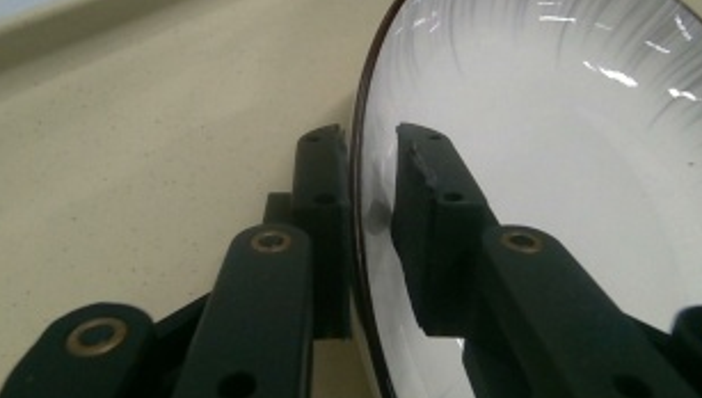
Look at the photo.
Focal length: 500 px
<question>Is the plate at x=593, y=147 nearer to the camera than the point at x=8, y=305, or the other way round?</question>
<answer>point at x=8, y=305</answer>
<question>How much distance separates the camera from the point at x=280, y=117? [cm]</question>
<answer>12.9</answer>
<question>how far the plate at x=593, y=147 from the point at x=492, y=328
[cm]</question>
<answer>12.8</answer>
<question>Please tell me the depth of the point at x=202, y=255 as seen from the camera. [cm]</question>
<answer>11.0</answer>
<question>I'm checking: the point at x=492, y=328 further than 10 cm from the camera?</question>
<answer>no</answer>
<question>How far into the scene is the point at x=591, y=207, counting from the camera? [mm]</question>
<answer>167</answer>
